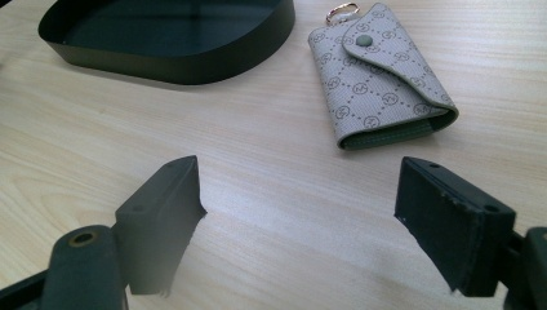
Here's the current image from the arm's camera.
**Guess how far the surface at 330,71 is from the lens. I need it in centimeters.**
18.2 centimeters from the camera.

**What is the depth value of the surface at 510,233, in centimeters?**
It's roughly 6.3 centimeters from the lens.

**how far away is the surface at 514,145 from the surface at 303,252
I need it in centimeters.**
About 12.7 centimeters, straight-line.

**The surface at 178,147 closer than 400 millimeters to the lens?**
yes

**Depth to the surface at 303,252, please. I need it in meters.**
0.143 meters from the camera.

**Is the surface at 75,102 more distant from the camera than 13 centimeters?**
yes

